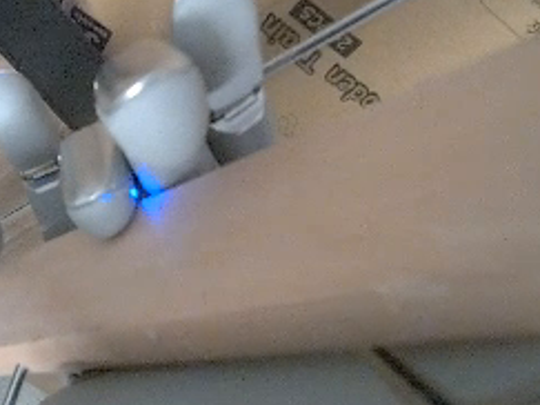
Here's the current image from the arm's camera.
The camera sees the spot at pixel column 363, row 101 at a depth of 10 inches.
The scene depth at the spot at pixel column 312, row 366 is 3 inches.
Weighing the spot at pixel column 341, row 47 against the spot at pixel column 92, row 192 for camera distance, the nearer is the spot at pixel column 92, row 192.
The distance of the spot at pixel column 370, row 63 from the spot at pixel column 307, row 43 is about 1 inch.
The distance from the camera to the spot at pixel column 307, row 43 is 9 inches.
The range from the camera to the spot at pixel column 372, row 99 is 10 inches.
